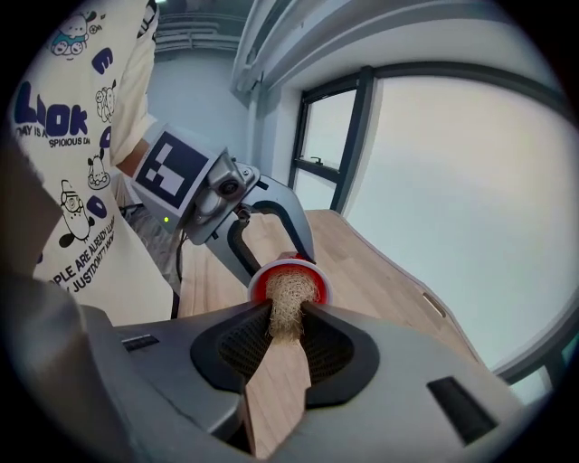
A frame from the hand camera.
Q: How far off is the scrubber at x=288, y=303 from whoever took this picture? Report lengths in m.
A: 0.095 meters.
Q: Does the gap between the lens and pixel x=254, y=206 exceed 0.07 meters? Answer yes or no.
A: yes
Q: So how far away from us is pixel x=336, y=276 in this picture? Report lengths in m.
A: 0.375 meters from the camera.
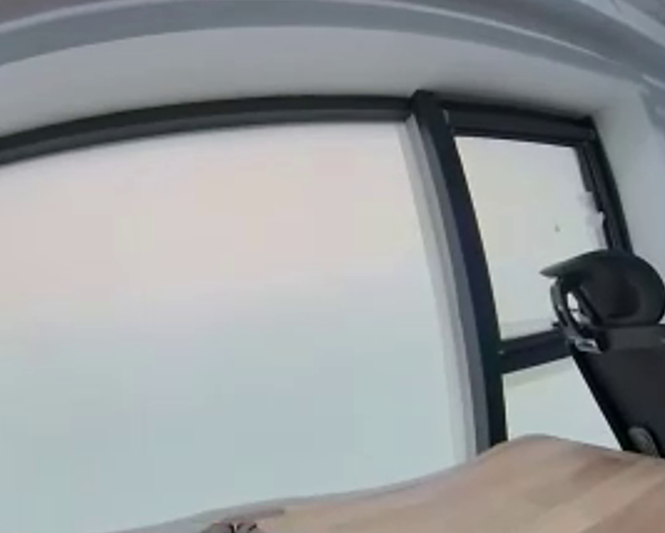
Q: How far off is pixel x=207, y=143 from whoever took this picture? Report lengths in m.
A: 1.089 meters.
Q: Does the gap between the lens and pixel x=422, y=170 exceed 2 meters? Answer yes or no.
A: no
Q: So how far away from us is pixel x=549, y=496 in this picture? Report lengths in m.
A: 0.512 meters from the camera.
